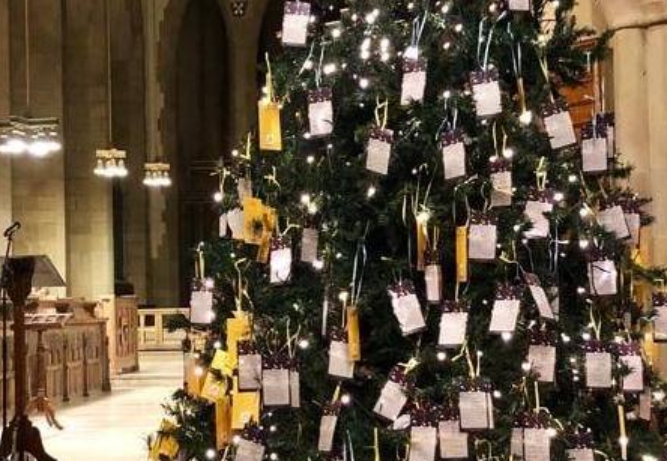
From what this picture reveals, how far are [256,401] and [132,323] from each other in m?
11.7

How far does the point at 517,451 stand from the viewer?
2.67 metres

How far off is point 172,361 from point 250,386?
13764 millimetres

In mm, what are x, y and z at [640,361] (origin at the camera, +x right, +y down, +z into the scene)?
(804, 345, 2900)

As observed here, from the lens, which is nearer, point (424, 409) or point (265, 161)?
point (424, 409)

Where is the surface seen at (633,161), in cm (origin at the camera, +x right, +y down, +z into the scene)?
(171, -39, 639)

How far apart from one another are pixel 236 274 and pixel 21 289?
2780 mm

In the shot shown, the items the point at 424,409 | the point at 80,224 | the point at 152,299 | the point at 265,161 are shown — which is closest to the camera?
the point at 424,409

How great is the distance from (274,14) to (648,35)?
737 inches

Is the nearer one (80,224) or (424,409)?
(424,409)

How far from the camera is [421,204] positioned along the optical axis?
280 centimetres

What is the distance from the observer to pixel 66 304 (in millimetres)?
11613

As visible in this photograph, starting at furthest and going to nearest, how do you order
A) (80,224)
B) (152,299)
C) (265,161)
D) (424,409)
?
(152,299) → (80,224) → (265,161) → (424,409)

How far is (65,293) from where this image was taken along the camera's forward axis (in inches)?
687

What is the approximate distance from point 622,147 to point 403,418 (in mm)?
4138

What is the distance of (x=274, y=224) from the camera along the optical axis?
9.84 ft

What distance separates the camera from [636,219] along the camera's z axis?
3128mm

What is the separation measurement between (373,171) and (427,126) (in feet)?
0.62

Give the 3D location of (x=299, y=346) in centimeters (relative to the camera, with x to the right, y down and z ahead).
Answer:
(-9, 31, 287)

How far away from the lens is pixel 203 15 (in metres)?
25.0

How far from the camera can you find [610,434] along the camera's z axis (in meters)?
2.93

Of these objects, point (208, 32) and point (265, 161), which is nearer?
point (265, 161)

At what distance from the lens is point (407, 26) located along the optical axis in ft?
9.61
